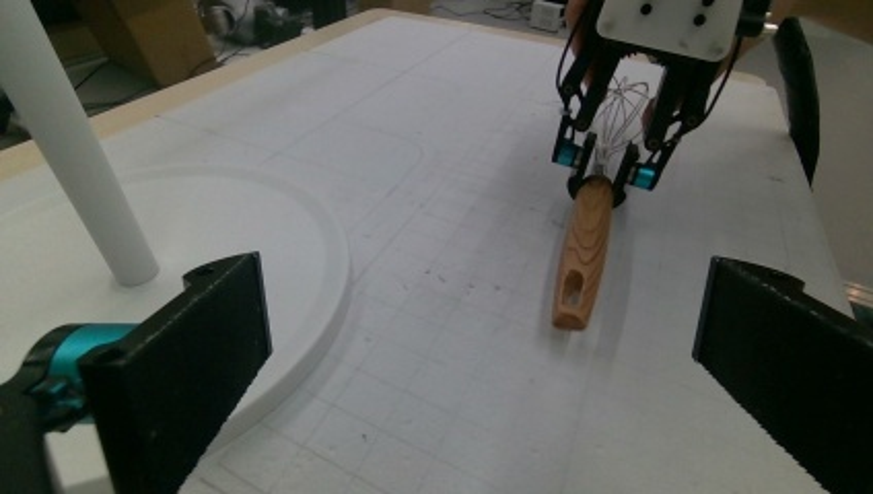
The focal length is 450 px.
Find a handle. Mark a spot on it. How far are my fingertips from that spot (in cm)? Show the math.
Where the fingertips would meet: pixel (474, 276), depth: about 11.4 cm
Handle: pixel (585, 241), depth: about 23.9 cm
Ahead = object depth - fingertip depth = 23.9 - 11.4 = 12.5 cm
Right of the fingertips: about 7.0 cm
Down from the fingertips: about -1.0 cm
Straight-line distance = sqrt(ahead^2 + right^2 + down^2) = sqrt(12.5^2 + 7.0^2 + (-1.0)^2) = 14.4 cm
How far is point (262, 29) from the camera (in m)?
2.317
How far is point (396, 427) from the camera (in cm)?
17.7
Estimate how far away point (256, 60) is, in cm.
50.2
